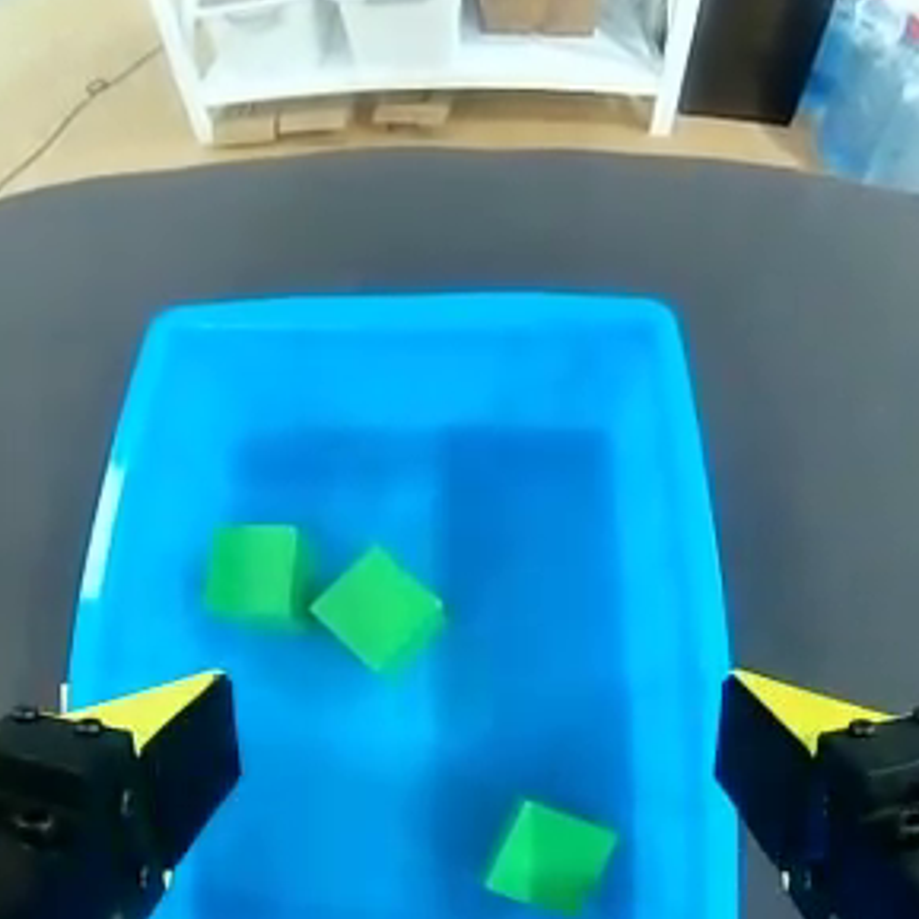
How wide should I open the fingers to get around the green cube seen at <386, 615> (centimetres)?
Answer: 3.2cm
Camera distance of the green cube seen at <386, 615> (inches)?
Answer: 7.7in
